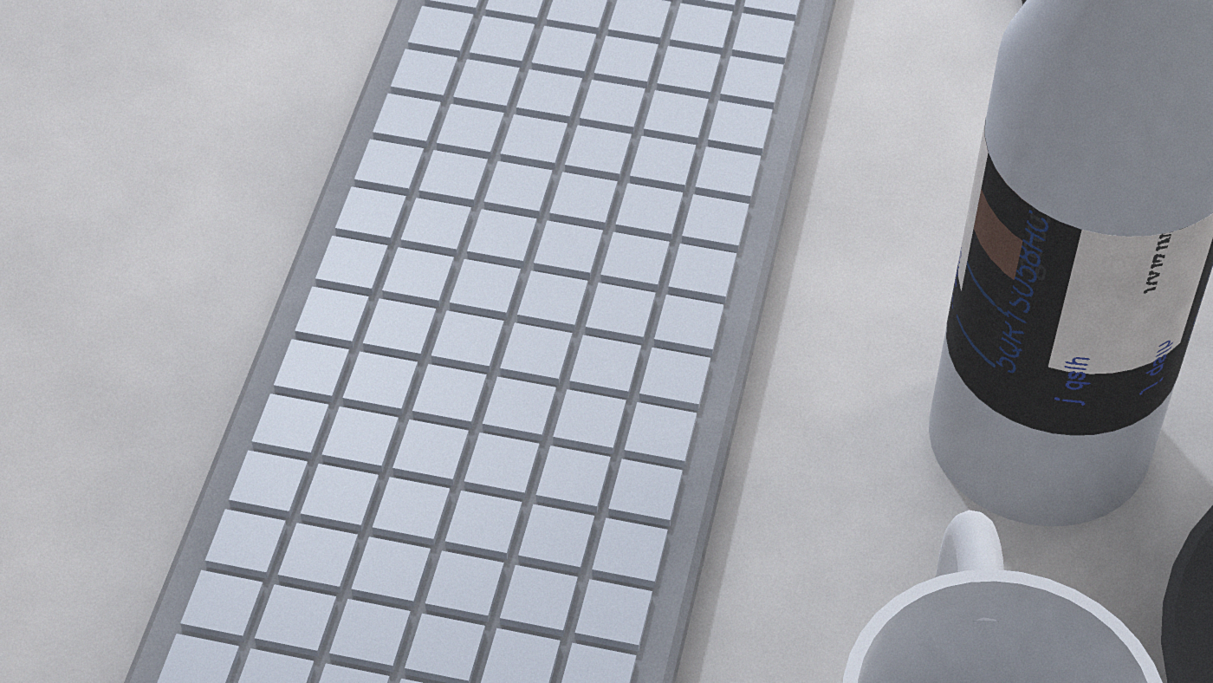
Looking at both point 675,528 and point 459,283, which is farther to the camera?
point 459,283

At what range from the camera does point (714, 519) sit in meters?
0.634

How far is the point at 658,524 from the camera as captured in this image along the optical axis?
616 millimetres

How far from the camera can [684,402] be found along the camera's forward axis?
0.638m

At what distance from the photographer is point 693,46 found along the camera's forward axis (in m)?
0.723

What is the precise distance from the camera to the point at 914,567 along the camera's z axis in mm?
626

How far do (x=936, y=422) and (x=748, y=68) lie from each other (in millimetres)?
135

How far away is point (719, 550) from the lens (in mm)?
628

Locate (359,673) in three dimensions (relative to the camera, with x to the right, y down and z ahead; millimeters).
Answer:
(-60, 80, 584)

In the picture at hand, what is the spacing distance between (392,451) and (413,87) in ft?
0.426

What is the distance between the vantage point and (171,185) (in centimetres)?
70.7

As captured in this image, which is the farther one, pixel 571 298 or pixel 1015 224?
pixel 571 298

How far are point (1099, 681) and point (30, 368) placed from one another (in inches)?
12.16

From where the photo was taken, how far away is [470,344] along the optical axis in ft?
2.129

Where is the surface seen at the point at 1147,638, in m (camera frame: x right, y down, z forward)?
(0.137, 0.075, 0.613)

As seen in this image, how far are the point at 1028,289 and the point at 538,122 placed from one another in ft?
0.607

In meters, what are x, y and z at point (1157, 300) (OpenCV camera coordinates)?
(0.129, -0.010, 0.565)

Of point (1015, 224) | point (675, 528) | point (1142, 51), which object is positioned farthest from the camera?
point (675, 528)

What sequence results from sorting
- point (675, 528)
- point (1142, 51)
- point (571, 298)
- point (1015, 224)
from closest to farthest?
point (1142, 51)
point (1015, 224)
point (675, 528)
point (571, 298)

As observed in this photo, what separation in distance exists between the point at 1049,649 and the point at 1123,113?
11.7 cm

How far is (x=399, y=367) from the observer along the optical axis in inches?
25.34

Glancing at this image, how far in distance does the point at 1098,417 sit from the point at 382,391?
186mm
